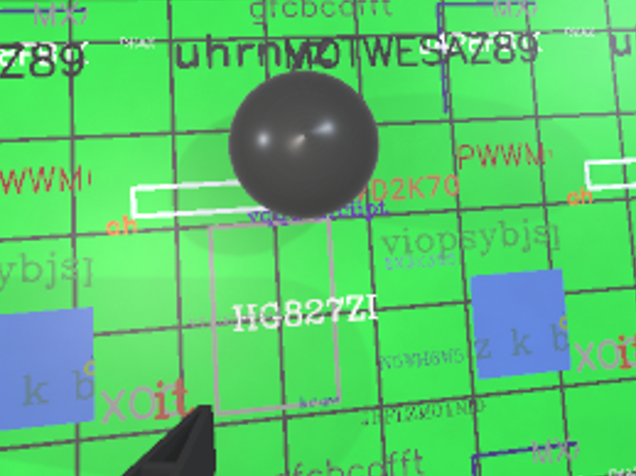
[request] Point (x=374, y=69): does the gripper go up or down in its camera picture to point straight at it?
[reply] up
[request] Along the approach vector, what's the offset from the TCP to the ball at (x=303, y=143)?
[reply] 162 mm
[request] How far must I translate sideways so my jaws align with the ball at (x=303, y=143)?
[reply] left 47 mm
